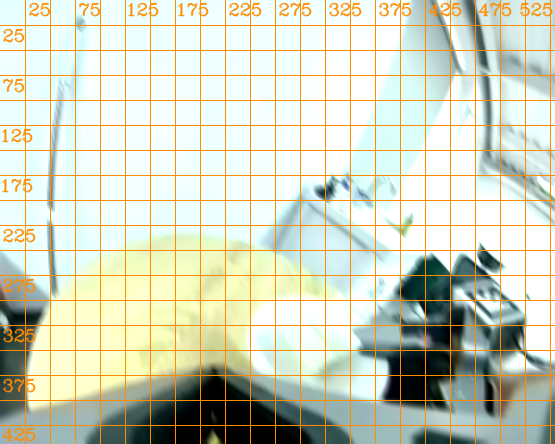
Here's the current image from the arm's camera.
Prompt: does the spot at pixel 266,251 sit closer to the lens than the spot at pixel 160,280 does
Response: No.

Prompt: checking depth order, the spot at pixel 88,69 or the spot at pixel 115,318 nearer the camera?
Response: The spot at pixel 115,318.

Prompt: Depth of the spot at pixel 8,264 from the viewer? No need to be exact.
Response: 405 mm.

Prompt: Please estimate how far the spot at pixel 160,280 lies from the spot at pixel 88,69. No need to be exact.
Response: 577 mm.

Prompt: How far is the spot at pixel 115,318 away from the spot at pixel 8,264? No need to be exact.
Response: 726 mm.

